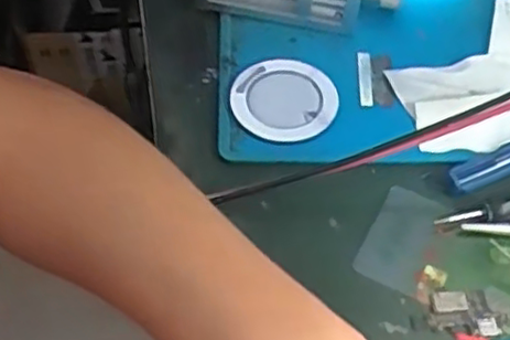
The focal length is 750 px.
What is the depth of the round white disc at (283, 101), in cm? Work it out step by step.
Edges: (229, 101), (339, 101)
Actual size ≈ 6.0 cm
Size in pixels = 339 - 229 = 110 px
Distance from the camera = focal length · actual size / size in pixels = 750 · 6.0 / 110 = 40.9 cm
